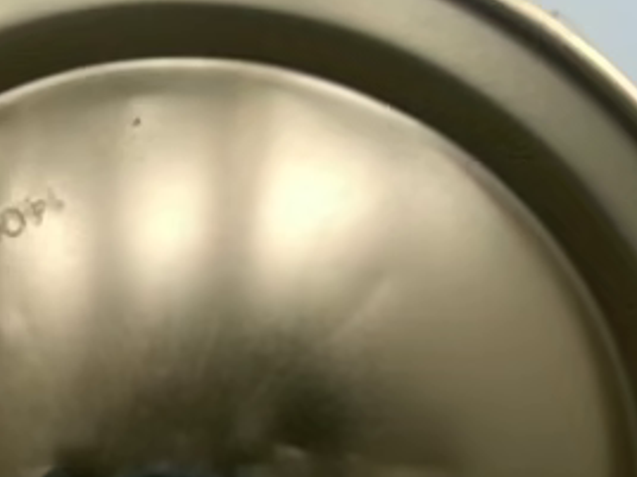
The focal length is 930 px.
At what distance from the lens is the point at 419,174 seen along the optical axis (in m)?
0.144

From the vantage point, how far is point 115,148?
142 millimetres

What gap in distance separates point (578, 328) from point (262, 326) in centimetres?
4.9

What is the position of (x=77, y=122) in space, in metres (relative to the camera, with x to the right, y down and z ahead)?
(-0.038, -0.018, 0.142)

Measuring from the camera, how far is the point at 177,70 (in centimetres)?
14.3

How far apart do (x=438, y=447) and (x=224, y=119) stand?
60 millimetres

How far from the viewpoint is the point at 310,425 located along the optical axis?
0.141 meters

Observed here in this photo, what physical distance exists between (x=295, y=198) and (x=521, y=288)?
1.46 inches

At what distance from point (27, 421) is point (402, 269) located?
0.062 meters

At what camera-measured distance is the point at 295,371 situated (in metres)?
0.141

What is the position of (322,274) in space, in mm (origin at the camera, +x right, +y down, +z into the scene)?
(0, 5, 142)

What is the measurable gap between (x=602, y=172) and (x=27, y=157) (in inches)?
3.42

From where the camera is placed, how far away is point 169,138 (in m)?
0.142

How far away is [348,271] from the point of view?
0.466ft

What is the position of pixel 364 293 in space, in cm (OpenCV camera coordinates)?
(0.7, 0.8, 14.2)

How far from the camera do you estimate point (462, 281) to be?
0.143 meters

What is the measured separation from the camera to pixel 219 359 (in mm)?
140
